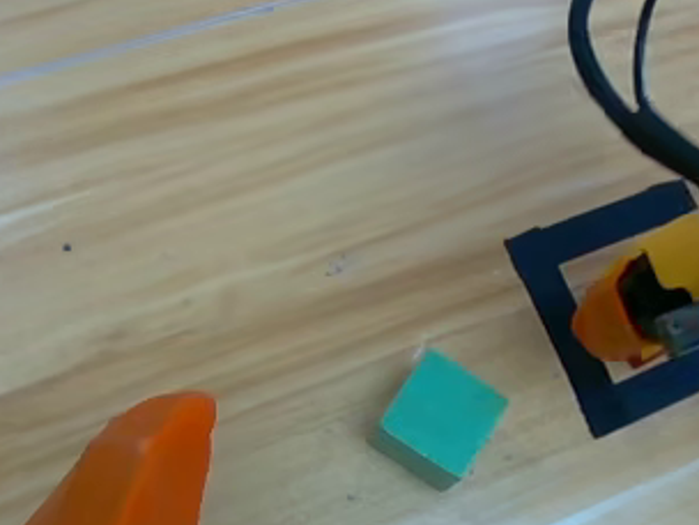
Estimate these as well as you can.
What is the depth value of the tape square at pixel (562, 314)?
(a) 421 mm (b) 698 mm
a
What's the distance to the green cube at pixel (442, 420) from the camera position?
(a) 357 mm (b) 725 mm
a
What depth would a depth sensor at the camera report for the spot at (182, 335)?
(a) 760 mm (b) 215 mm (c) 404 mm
c
